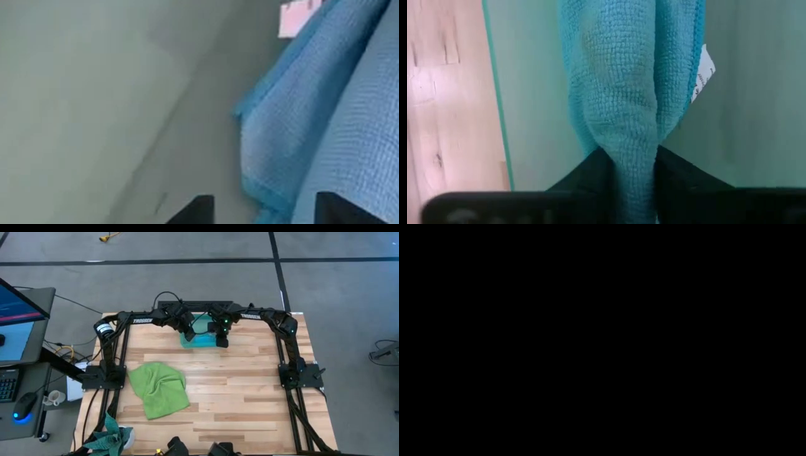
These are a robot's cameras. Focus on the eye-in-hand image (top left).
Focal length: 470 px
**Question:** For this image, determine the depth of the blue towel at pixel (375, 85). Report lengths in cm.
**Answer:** 14.8 centimetres

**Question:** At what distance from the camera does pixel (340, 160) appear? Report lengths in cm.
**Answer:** 14.2 centimetres

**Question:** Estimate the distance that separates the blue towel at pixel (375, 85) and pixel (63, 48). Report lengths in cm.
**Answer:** 10.6 centimetres

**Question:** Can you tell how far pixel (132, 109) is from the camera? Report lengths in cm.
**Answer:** 16.6 centimetres

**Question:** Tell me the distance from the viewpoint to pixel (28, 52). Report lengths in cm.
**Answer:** 16.2 centimetres

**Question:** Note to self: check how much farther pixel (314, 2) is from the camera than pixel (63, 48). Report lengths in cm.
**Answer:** 3.1 centimetres

